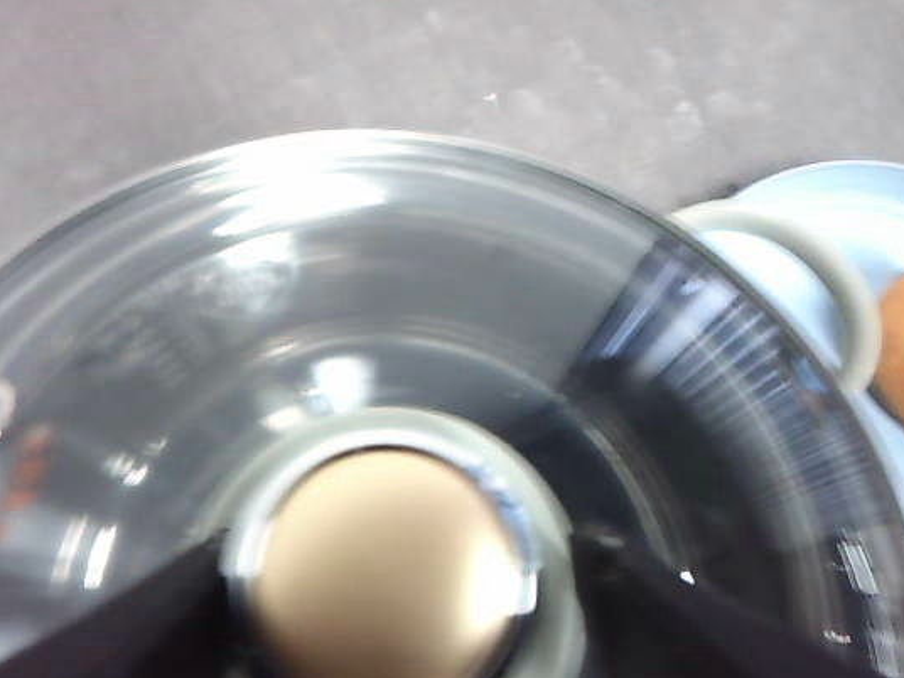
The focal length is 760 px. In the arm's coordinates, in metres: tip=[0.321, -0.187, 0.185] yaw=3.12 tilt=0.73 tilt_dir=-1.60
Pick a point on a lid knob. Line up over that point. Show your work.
Lid knob: at (388, 579)
Spot straight below the gripper: (413, 545)
Error right in the image: about -0.004 m
Error up in the image: about -0.007 m
Image right, in the arm's axes = (cos(yaw), sin(yaw)) = (cos(3.12), sin(3.12)) = (-1.000, 0.022)
Image up, in the arm's axes = (-sin(yaw), cos(yaw)) = (-0.022, -1.000)
Move = error right * image right + error up * image up = -0.004 * (-1.000, 0.022) + (-0.007) * (-0.022, -1.000) = (0.004, 0.007) m
Target = tip + move = (0.321, -0.187) + (0.004, 0.007) = (0.325, -0.180) m
Distance to move = sqrt(0.004^2 + 0.007^2) = 0.008 m
Lined up before moving (within 0.02 m)? 0.008 < 0.02, so yes
